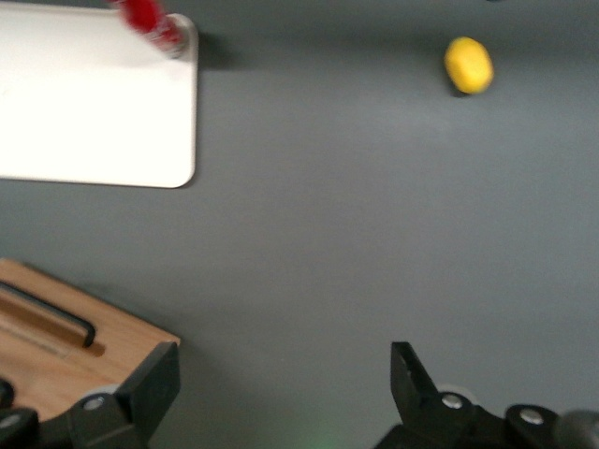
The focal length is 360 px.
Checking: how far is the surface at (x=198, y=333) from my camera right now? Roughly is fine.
65 centimeters
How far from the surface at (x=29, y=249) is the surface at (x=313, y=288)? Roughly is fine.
50 centimeters
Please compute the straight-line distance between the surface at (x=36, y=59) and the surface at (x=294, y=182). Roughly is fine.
46 centimeters
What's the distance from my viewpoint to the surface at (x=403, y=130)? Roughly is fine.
59 centimeters
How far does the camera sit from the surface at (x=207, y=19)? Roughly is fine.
56 centimeters
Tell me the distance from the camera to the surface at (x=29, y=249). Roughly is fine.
62 centimeters
